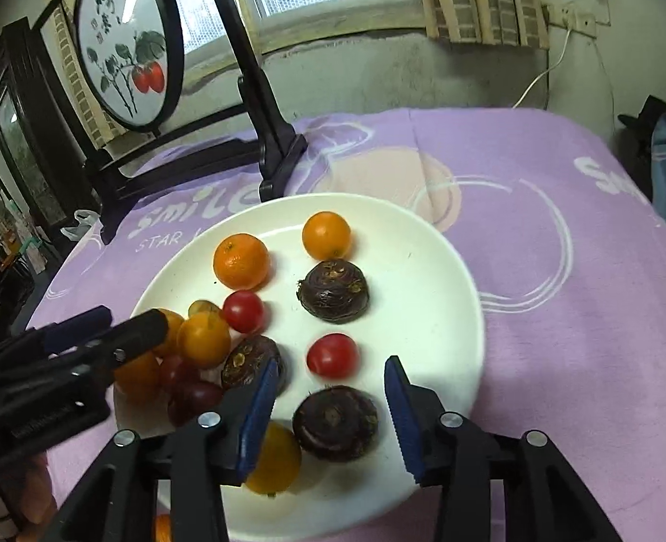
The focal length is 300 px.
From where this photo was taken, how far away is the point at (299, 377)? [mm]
175 mm.
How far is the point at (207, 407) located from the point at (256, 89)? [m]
0.313 m.
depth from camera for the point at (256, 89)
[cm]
28.1 cm.
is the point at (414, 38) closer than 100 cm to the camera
Yes.
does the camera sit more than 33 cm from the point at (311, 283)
No.
